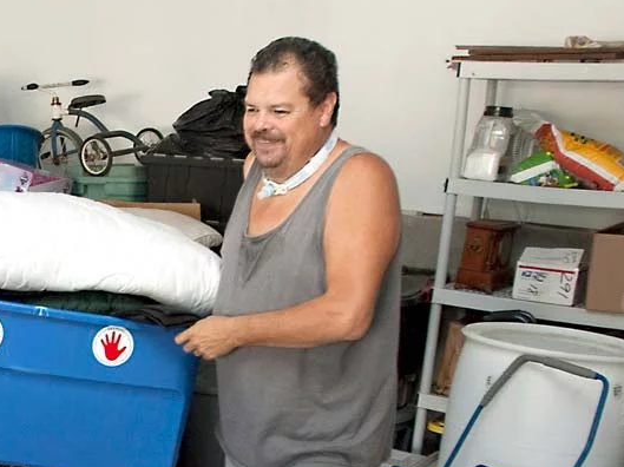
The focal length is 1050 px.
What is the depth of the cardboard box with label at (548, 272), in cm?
338.3
